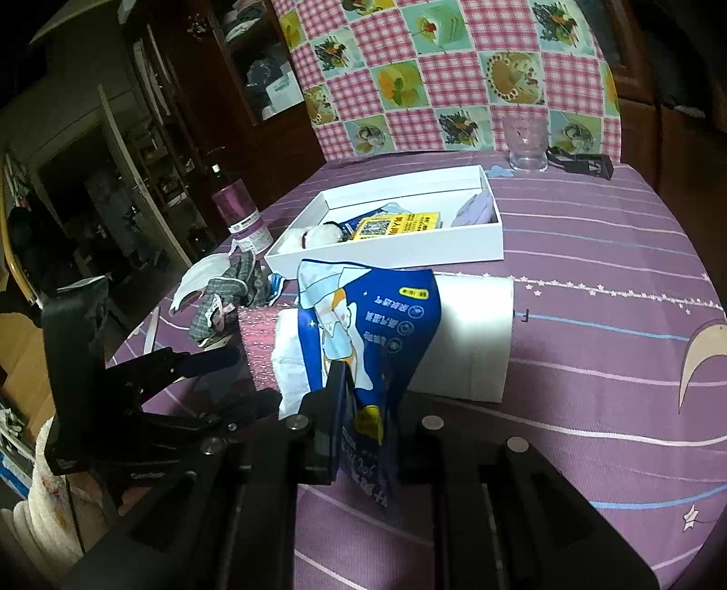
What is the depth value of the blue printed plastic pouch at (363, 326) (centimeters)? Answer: ~11 cm
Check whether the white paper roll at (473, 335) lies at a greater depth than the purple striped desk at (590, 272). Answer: nope
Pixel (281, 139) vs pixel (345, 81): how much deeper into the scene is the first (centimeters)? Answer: ~27 cm
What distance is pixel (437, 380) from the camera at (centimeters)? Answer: ~16 cm
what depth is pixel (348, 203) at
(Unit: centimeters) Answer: ~46 cm
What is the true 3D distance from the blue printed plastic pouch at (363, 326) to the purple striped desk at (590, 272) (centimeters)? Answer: ~23 cm
